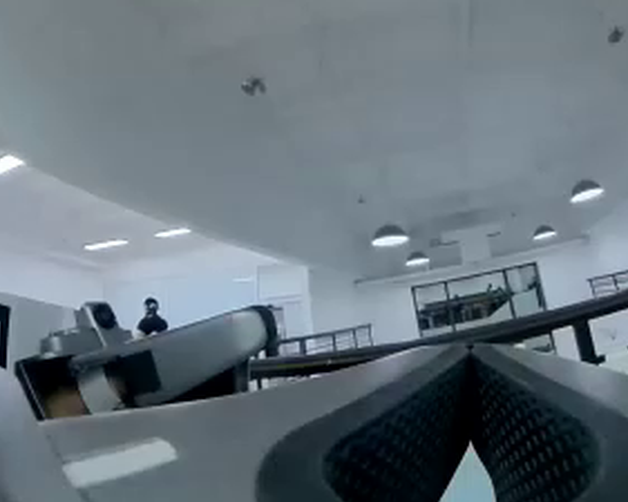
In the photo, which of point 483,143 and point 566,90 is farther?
point 483,143

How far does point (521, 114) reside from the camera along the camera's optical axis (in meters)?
3.780

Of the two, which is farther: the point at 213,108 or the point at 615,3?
the point at 213,108

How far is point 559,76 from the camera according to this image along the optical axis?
2.974 meters

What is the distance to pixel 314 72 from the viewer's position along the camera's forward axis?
3473 mm

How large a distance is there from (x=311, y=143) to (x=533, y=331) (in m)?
4.184

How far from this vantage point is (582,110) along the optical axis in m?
3.436

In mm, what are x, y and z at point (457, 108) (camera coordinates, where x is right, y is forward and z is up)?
(1743, 3855, 1851)

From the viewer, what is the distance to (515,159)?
4834 millimetres

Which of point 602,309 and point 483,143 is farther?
point 483,143

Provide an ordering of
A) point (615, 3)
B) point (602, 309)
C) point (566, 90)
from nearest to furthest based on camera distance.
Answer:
1. point (602, 309)
2. point (615, 3)
3. point (566, 90)

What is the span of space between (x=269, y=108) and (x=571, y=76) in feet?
12.481

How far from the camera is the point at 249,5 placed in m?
2.699

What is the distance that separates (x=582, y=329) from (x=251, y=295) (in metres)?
6.146

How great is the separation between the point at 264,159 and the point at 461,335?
4.086 meters

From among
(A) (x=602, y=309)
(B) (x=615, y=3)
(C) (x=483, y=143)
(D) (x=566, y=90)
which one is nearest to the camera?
(A) (x=602, y=309)

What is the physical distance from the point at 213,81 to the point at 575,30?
3.976 metres

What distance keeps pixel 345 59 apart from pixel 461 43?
125.1cm

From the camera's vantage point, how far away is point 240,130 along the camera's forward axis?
4282mm

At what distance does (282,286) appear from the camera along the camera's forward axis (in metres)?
6.755

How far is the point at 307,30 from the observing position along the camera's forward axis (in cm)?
293.7

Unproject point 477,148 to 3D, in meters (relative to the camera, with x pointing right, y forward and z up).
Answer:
(2.438, 4.656, 1.574)

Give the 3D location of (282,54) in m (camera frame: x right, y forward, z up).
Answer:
(-0.445, 3.242, 1.920)
